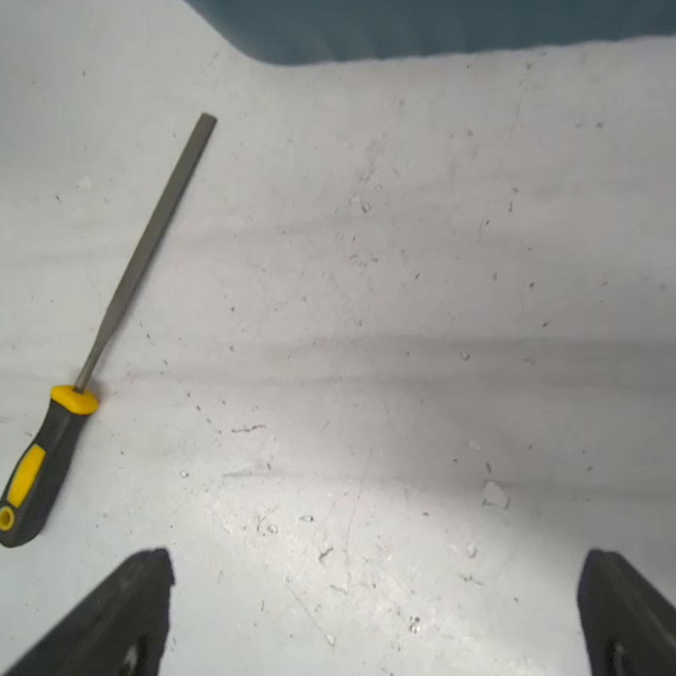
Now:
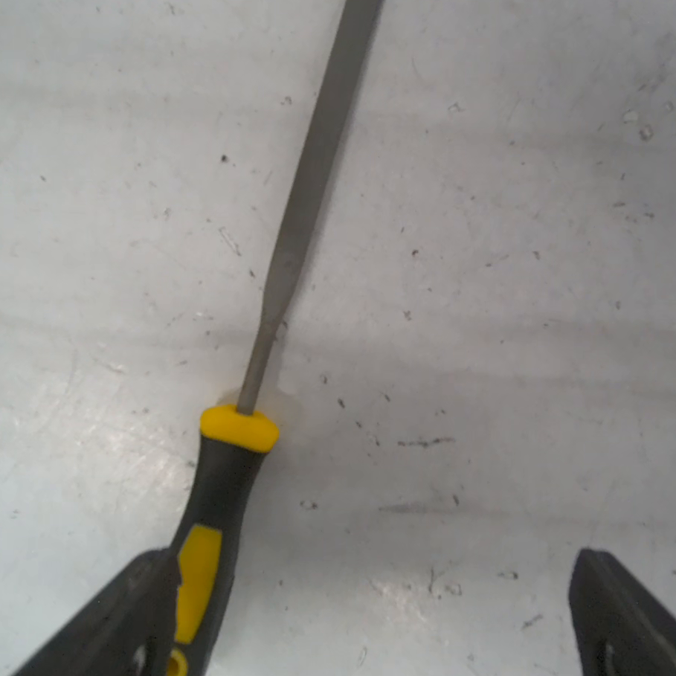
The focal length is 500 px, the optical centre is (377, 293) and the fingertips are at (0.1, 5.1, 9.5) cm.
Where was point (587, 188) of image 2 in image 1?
[331, 250]
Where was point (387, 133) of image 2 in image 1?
[213, 241]
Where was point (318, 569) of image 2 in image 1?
[191, 517]
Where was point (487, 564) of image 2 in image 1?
[292, 510]
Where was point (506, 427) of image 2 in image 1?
[296, 415]
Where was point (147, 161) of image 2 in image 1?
[97, 282]
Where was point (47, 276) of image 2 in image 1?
[54, 352]
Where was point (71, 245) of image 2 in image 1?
[63, 334]
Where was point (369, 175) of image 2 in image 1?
[204, 267]
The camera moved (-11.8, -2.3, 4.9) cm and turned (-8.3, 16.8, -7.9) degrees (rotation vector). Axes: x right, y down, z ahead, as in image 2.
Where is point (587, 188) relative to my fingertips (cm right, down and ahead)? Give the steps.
Same point in image 1: (331, 250)
Lens distortion: small
Without the rotation = (331, 250) rotated by (8.3, -16.8, 7.9) degrees = (184, 152)
Parallax in x = 184 - 587 = -403 px
Pixels from centre = 184 - 377 = -193 px
Depth = (focal length × move right - pixels from centre × move ahead) / parallax = (500 × (-11.8) - (-193) × 4.9) / (-403) = (-5900 - (-945.7)) / (-403) = -4954.3 / (-403) = 12.3 cm
Right of the camera ≈ 5.2 cm
Down from the camera ≈ -2.4 cm
From the fingertips = (right, down, depth) - fingertips = (5.2, -2.4, 12.3) - (0.1, 5.1, 9.5) = (5.1, -7.5, 2.8) cm
Between the fingers? no
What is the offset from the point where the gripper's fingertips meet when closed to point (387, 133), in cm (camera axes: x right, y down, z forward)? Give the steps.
Same point in image 1: (213, 241)
Lens distortion: small
Without the rotation = (213, 241) rotated by (8.3, -16.8, 7.9) degrees = (35, 113)
Parallax in x = 35 - 387 = -352 px
Pixels from centre = 35 - 377 = -342 px
Depth = (focal length × move right - pixels from centre × move ahead) / parallax = (500 × (-11.8) - (-342) × 4.9) / (-352) = (-5900 - (-1675.8)) / (-352) = -4224.2 / (-352) = 12.0 cm
Right of the camera ≈ 0.2 cm
Down from the camera ≈ -3.6 cm
From the fingertips = (right, down, depth) - fingertips = (0.2, -3.6, 12.0) - (0.1, 5.1, 9.5) = (0.1, -8.7, 2.5) cm
Between the fingers? no
